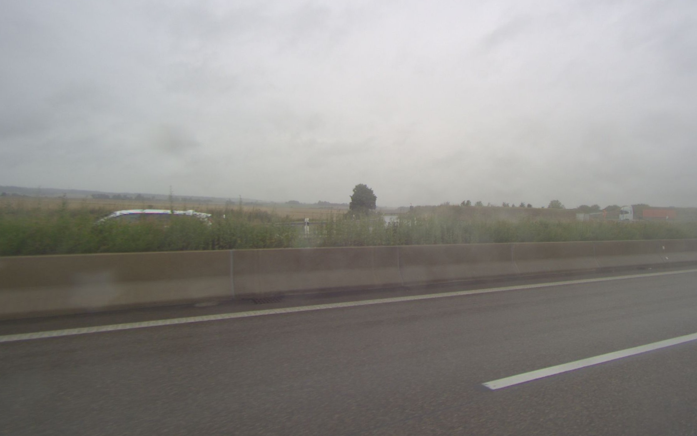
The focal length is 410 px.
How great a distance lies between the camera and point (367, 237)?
9173 mm

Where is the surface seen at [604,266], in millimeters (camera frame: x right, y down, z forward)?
(7737, 1420, 12007)

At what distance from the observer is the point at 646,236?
539 inches

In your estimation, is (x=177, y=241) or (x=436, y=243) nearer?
(x=177, y=241)

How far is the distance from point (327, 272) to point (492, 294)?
3.22 metres

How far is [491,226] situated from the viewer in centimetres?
1101

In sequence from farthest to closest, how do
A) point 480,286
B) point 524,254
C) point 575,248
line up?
point 575,248
point 524,254
point 480,286

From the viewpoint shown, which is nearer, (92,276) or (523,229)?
(92,276)

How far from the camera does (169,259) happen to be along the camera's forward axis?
7.02 metres

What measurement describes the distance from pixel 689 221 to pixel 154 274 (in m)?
19.1

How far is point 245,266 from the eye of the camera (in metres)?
7.59

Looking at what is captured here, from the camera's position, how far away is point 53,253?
6391mm

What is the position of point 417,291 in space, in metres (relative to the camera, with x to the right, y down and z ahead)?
(1.54, 1.57, 8.98)

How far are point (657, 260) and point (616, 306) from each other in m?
9.12

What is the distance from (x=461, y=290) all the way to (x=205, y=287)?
478 centimetres

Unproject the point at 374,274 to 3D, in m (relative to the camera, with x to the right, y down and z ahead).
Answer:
(0.54, 1.14, 8.57)

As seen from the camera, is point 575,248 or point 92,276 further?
point 575,248

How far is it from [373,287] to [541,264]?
524 cm

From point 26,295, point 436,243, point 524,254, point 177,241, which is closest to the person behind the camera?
point 26,295

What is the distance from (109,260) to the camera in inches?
261

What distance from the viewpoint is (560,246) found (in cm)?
1139

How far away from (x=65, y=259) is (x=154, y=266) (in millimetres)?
1203

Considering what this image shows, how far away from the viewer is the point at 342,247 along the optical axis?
844 cm
